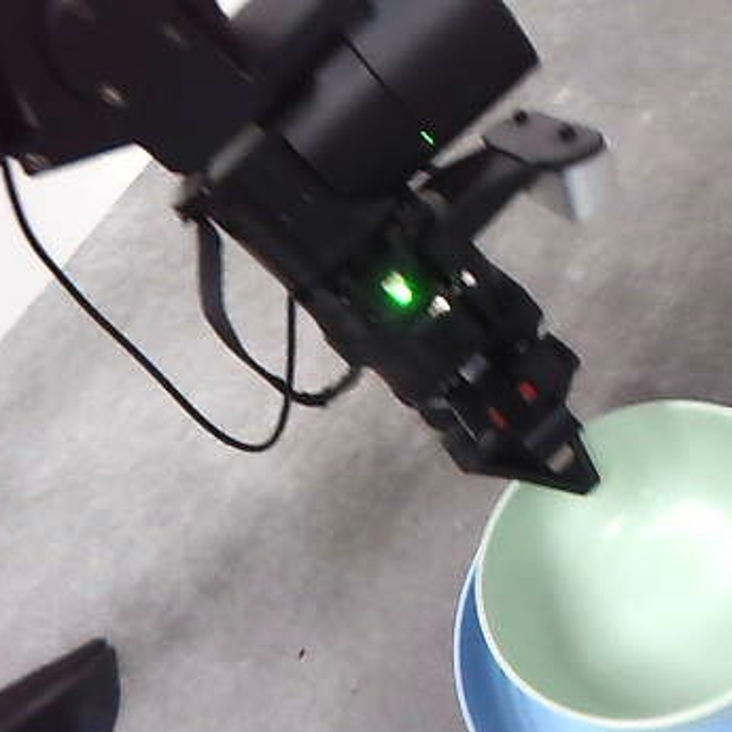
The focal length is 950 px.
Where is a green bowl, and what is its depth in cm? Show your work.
Pixel: (648, 601)
Endpoints: (653, 404), (653, 726)
Apparent span = 726 - 404 = 322 px
Real span ≈ 12.5 cm
Depth = focal length * real span / apparent span = 950 * 12.5 / 322 = 36.9 cm
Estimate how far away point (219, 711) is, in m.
0.487
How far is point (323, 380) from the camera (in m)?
0.603
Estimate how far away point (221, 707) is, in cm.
48.8
